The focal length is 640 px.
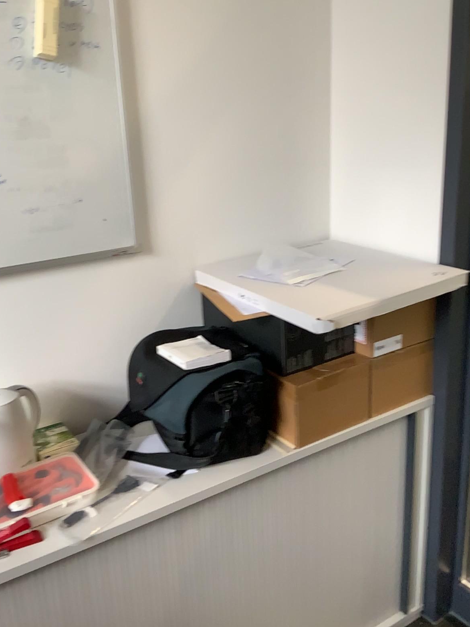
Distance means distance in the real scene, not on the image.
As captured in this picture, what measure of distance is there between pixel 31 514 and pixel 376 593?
1155 mm

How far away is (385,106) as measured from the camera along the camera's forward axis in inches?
69.5

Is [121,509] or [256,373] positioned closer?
[121,509]

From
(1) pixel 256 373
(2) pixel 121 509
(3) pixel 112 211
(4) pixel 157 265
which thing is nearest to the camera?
(2) pixel 121 509

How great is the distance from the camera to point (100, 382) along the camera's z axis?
1745 mm

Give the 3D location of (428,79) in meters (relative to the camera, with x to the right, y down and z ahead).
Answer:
(0.50, -0.61, 1.63)

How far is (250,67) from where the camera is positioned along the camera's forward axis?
177cm

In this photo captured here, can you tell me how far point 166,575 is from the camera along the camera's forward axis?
1484 millimetres

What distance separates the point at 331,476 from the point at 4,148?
3.78 ft

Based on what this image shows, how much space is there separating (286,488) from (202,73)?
111 centimetres

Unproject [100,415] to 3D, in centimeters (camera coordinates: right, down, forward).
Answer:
(-37, 28, 175)

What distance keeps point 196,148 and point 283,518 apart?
1005 millimetres

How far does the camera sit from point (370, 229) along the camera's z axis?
191 centimetres

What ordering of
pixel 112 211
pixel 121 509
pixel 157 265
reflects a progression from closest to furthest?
pixel 121 509
pixel 112 211
pixel 157 265

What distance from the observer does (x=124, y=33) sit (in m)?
1.53

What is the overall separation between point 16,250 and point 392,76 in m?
1.09

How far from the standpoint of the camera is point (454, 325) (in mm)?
1751

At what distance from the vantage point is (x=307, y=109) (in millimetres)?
1911

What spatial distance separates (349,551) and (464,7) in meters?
1.46

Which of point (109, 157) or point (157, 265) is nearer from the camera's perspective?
point (109, 157)

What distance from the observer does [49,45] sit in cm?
143

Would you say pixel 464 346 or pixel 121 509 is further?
pixel 464 346

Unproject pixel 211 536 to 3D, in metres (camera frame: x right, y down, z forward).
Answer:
(-0.06, 0.53, 1.53)
